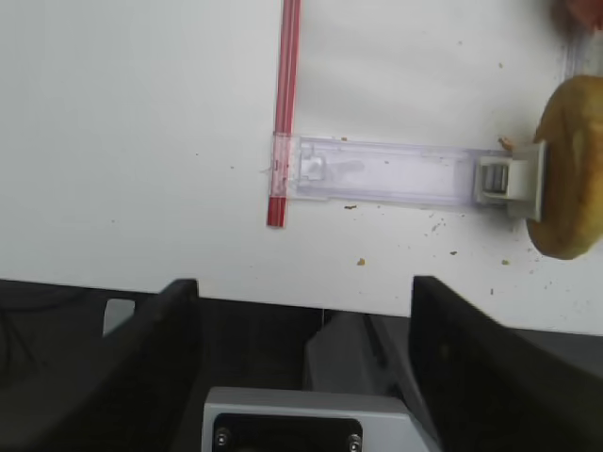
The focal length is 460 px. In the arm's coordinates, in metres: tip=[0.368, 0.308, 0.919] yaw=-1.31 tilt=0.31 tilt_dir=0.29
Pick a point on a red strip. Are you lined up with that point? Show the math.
Red strip: pixel (287, 27)
Going straight down, the gripper lands at: (304, 234)
Gap right in the picture ≈ -0.010 m
Gap up in the picture ≈ 0.123 m
Picture right, in the arm's axes = (cos(yaw), sin(yaw)) = (cos(-1.31), sin(-1.31)) = (0.258, -0.966)
Picture up, in the arm's axes = (-sin(yaw), cos(yaw)) = (0.966, 0.258)
Move = gap right × picture right + gap up × picture up = -0.010 × (0.258, -0.966) + 0.123 × (0.966, 0.258) = (0.116, 0.041) m
Goal = tip + move = (0.368, 0.308) + (0.116, 0.041) = (0.484, 0.349) m
Distance to move = √(0.116² + 0.041²) = 0.123 m
Lined up (within 0.02 m)? 0.123 ≥ 0.02, so no
